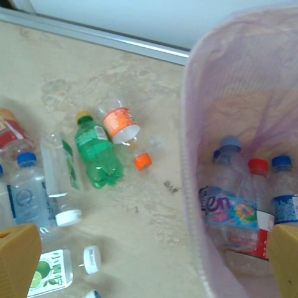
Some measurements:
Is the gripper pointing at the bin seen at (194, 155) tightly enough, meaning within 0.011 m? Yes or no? No
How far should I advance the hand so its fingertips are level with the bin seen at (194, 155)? Still 73 mm.
